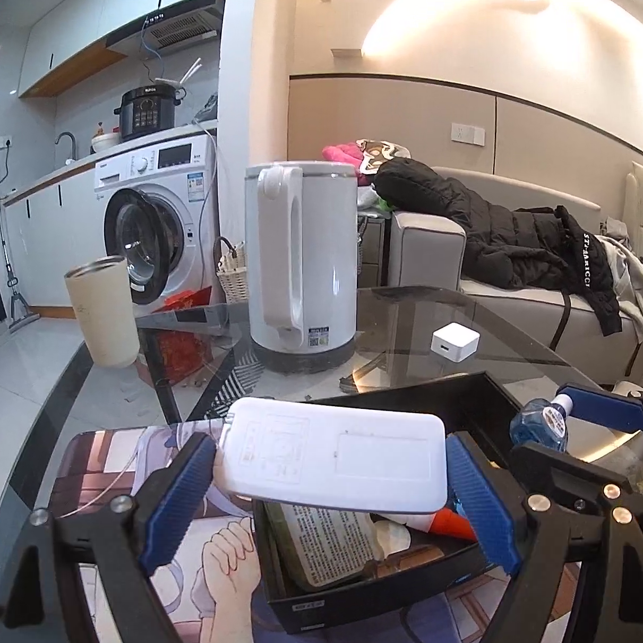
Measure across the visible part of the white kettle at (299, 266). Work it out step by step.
Physical size ≈ 13.3 cm
Edges: (247, 267), (357, 265)
Size in pixels = √((357 − 247)² + (267 − 265)²) = 110 px
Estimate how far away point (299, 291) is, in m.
0.349
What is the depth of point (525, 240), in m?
0.983
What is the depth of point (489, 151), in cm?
125.6
